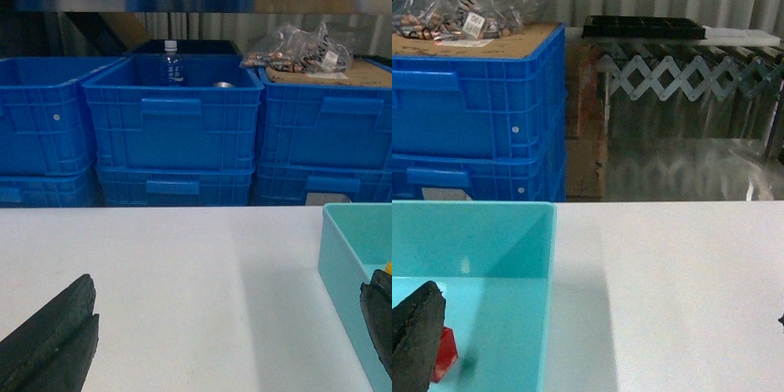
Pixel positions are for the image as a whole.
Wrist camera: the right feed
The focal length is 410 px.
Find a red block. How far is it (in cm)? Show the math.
Location: (447, 353)
Endpoints: (442, 378), (453, 331)
Size in the image = √((453 − 442)² + (378 − 331)²) = 48 px
Physical size ≈ 4.2 cm
Distance from the camera = focal length × physical size / size in the image = 410 × 4.2 / 48 = 35.9 cm
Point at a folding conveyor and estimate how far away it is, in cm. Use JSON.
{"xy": [701, 74], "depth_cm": 151.4}
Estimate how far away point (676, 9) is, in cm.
201.5
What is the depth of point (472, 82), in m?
0.596
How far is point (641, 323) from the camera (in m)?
0.431
